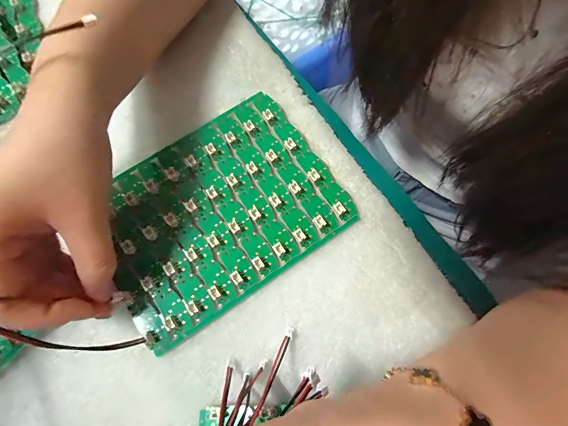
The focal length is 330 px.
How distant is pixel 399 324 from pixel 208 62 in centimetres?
25.2

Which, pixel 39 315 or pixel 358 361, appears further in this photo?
pixel 358 361

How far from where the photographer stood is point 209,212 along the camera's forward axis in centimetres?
23.7

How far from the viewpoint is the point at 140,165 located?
24.6cm

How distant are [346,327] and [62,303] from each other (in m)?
0.17

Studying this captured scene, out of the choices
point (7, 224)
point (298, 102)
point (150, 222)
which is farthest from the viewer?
point (298, 102)

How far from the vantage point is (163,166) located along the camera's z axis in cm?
24.7

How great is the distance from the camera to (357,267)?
229 mm

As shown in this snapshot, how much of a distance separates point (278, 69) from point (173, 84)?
8.6 centimetres

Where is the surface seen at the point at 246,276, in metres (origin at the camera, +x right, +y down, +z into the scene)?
(-0.026, 0.043, 0.225)

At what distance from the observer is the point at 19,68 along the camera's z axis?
0.27 m

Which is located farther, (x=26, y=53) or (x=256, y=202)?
(x=26, y=53)

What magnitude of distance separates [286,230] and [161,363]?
0.393 feet

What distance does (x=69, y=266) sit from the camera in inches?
8.06

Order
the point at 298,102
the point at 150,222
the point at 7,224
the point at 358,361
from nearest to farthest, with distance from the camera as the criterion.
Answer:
1. the point at 7,224
2. the point at 358,361
3. the point at 150,222
4. the point at 298,102

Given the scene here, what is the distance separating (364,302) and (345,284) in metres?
0.02

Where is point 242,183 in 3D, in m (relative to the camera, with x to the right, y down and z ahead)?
(-0.030, -0.022, 0.241)

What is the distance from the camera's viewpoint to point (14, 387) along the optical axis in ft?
0.69

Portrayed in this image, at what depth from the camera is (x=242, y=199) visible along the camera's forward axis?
239mm

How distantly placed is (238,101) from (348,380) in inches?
8.65

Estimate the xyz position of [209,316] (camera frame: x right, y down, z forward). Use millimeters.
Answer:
(-50, 69, 219)

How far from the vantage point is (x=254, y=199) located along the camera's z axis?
0.783 ft

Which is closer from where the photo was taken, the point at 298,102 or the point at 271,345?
the point at 271,345
